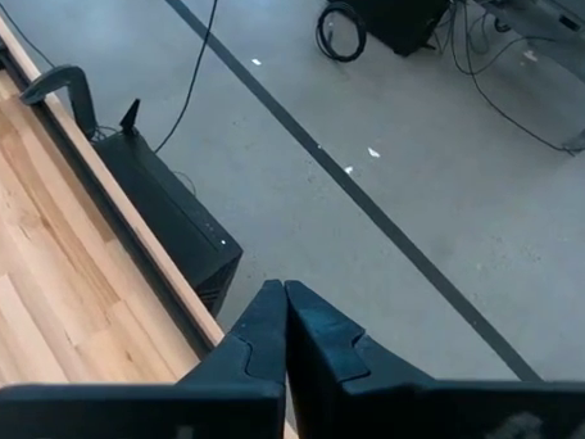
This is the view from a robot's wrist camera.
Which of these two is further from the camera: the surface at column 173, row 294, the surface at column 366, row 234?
The surface at column 366, row 234, it's more distant.
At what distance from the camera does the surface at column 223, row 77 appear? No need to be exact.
It's about 194 cm away.
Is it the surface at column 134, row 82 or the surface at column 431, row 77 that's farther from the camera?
Probably the surface at column 431, row 77.
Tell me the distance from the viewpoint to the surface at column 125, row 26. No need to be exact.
The surface at column 125, row 26 sits about 194 cm away.
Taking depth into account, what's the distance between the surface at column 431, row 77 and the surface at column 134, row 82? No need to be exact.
approx 155 cm
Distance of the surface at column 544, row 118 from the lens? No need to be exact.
I'd estimate 239 cm.
